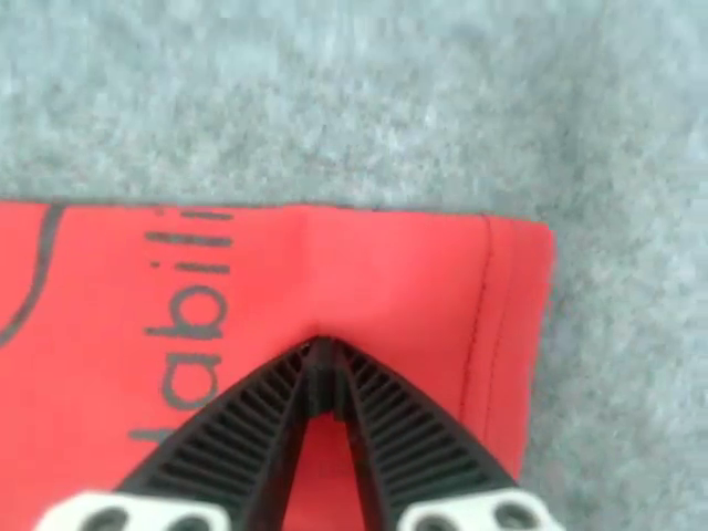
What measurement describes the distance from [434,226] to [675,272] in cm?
7.5

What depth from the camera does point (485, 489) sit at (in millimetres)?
80

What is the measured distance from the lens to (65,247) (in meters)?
0.11

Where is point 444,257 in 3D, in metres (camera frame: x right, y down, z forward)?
(0.020, -0.002, 0.124)

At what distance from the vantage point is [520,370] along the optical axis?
127 millimetres

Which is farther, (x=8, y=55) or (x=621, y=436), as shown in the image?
(x=621, y=436)

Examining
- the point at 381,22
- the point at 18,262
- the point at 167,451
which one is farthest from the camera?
the point at 381,22

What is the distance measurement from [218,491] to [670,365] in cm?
12.7

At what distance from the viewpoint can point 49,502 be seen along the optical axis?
10.9 centimetres

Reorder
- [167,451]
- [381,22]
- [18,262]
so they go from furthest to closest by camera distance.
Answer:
1. [381,22]
2. [18,262]
3. [167,451]

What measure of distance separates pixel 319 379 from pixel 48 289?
6.3 cm

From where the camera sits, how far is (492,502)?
0.07 metres

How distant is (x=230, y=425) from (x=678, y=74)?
0.506ft

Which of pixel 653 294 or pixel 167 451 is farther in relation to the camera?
pixel 653 294

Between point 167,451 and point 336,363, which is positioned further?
point 336,363

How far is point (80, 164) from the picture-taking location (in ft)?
0.37

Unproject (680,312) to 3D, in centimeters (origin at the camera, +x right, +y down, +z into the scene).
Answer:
(9.1, 1.3, 14.4)

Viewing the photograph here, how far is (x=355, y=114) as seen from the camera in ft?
0.41

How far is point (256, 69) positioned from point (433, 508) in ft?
0.34

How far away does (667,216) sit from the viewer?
0.14 m

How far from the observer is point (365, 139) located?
0.13 m

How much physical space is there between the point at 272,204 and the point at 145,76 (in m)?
0.04

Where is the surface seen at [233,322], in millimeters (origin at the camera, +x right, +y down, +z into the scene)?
(-31, 13, 118)
